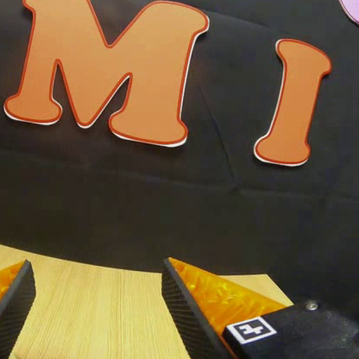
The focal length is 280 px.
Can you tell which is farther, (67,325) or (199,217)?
(199,217)

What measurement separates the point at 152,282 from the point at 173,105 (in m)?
0.46

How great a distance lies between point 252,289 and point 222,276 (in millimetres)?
99

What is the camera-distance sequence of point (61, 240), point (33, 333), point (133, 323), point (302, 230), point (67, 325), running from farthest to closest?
1. point (302, 230)
2. point (61, 240)
3. point (133, 323)
4. point (67, 325)
5. point (33, 333)

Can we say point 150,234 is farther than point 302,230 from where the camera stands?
No

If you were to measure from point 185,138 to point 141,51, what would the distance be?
198 mm

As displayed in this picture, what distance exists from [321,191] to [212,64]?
43.9 cm

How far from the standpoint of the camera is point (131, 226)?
1.902 ft

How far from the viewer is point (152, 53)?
44.6 centimetres

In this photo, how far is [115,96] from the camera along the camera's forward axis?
461 millimetres

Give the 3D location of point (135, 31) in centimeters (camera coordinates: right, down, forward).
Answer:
(-6.4, -29.8, 42.8)

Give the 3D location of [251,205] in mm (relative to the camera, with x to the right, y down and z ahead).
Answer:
(164, 69, 608)

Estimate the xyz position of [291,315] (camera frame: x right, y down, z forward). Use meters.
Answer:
(0.048, 0.060, 0.090)

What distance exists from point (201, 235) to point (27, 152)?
0.42m

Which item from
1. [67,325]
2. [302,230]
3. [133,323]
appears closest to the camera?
[67,325]

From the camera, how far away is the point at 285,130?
1.830 feet

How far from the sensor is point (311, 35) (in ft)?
1.66

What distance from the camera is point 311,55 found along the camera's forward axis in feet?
1.71

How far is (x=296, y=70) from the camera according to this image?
0.52 meters

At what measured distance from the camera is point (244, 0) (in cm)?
45.5

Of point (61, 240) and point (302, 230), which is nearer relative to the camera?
point (61, 240)

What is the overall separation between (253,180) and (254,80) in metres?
0.23

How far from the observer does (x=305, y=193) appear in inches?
24.81
